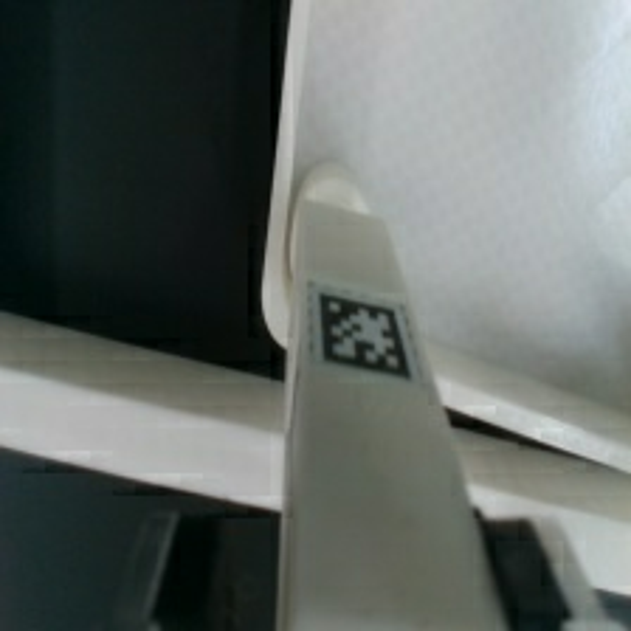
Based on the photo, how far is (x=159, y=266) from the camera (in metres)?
0.202

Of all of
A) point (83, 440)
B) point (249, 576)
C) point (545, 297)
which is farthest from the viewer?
point (249, 576)

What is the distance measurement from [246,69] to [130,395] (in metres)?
0.090

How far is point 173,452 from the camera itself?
0.186m

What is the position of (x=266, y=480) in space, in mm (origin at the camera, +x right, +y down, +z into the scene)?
(-23, 41, 191)

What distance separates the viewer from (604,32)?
18.4cm

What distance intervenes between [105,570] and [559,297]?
23.5 cm

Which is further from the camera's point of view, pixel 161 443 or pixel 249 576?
pixel 249 576

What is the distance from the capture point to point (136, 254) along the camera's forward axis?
201 millimetres

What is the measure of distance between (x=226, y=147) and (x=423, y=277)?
9.4 centimetres

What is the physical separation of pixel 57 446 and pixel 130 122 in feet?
0.268

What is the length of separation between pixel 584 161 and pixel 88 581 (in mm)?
264

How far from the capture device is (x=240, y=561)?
0.229 m

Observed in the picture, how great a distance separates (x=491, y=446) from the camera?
20.3cm

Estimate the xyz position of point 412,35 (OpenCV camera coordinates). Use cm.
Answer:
(3.8, -6.4, 18.4)

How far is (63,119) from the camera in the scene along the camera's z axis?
0.190m

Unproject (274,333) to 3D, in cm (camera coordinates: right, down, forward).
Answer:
(-1.8, 0.5, 17.9)

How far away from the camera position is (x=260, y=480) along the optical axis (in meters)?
0.191

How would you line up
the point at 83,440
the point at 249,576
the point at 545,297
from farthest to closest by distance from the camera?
the point at 249,576 → the point at 545,297 → the point at 83,440

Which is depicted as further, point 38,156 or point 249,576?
point 249,576

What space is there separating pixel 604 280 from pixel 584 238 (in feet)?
0.051

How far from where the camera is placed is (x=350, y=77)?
187 millimetres
